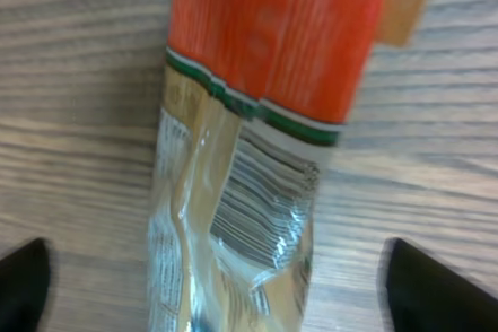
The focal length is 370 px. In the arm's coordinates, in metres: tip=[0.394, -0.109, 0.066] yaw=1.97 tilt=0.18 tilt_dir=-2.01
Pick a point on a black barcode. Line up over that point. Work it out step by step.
Black barcode: at (268, 195)
Going straight down, the gripper lands at: (224, 187)
Error right in the image ≈ 0.015 m
Error up in the image ≈ -0.002 m
Image right, in the arm's axes = (cos(yaw), sin(yaw)) = (cos(1.97), sin(1.97)) = (-0.389, 0.921)
Image up, in the arm's axes = (-sin(yaw), cos(yaw)) = (-0.921, -0.389)
Move = error right · image right + error up · image up = 0.015 · (-0.389, 0.921) + (-0.002) · (-0.921, -0.389) = (-0.004, 0.015) m
Target = tip + move = (0.394, -0.109) + (-0.004, 0.015) = (0.390, -0.094) m
Distance to move = √((-0.004)² + 0.015²) = 0.016 m
Lined up to begin with (within 0.02 m)? 0.016 < 0.02, so yes
